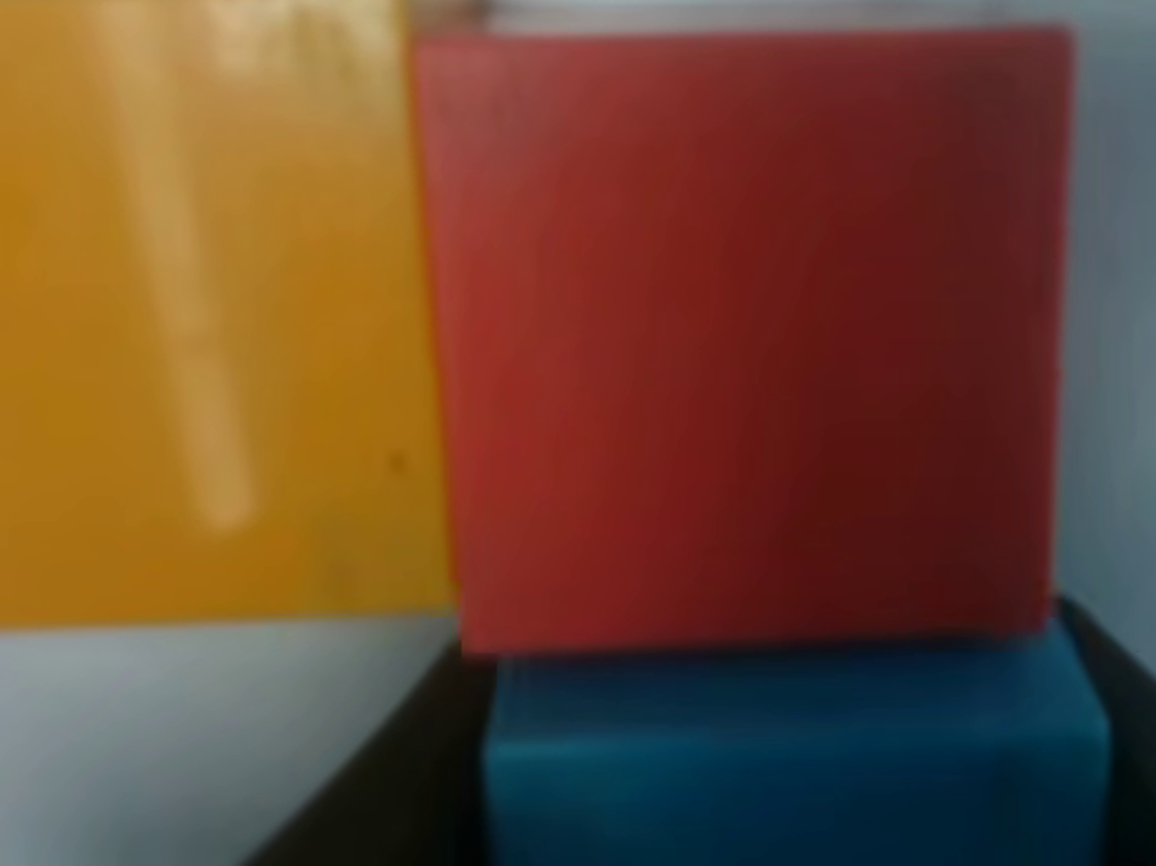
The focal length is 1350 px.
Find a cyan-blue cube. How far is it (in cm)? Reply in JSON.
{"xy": [884, 756], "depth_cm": 9.9}
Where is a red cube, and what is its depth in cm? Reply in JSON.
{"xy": [746, 267], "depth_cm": 8.7}
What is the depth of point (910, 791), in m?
0.100
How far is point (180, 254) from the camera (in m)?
0.083
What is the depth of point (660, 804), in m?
0.099
